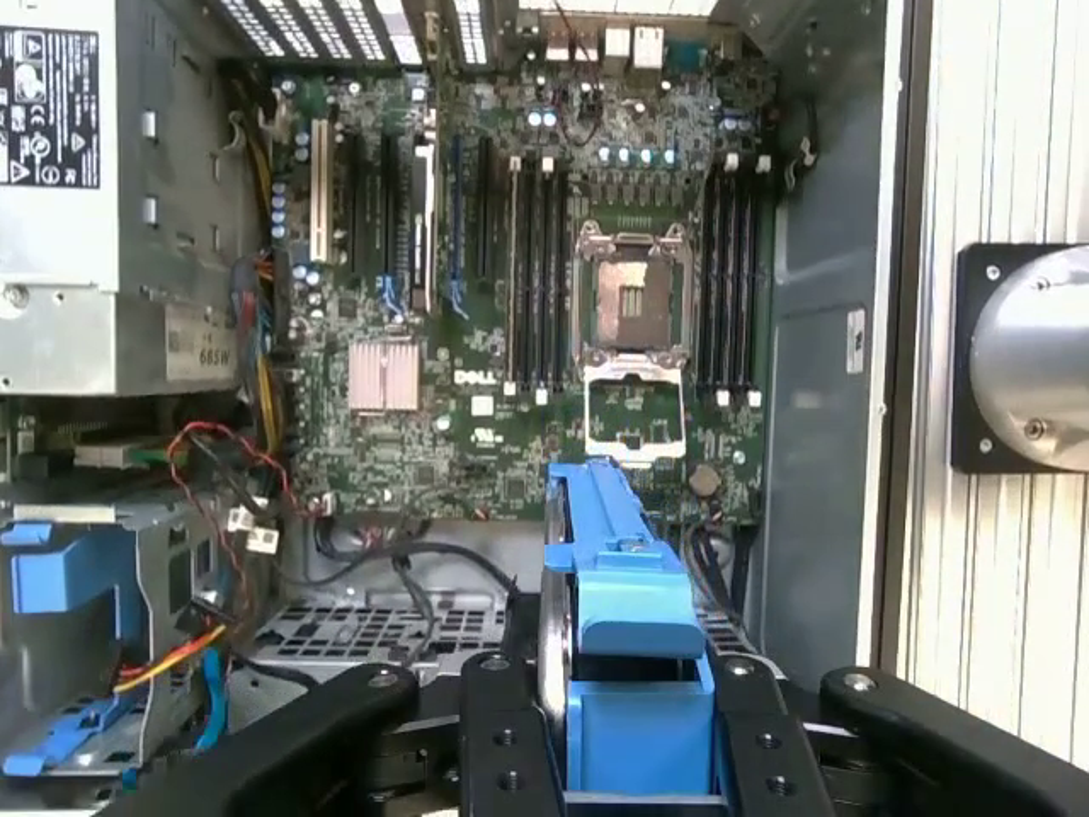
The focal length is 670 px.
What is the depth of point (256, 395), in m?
0.363
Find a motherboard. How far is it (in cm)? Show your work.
Location: (530, 307)
Edges: (280, 269), (768, 274)
Size in the image = √((768 - 280)² + (274 - 269)²) = 488 px
Actual size ≈ 31.3 cm
Distance = focal length · actual size / size in the image = 670 · 31.3 / 488 = 43.0 cm
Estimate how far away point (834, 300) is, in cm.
35.0
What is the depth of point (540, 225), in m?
0.424
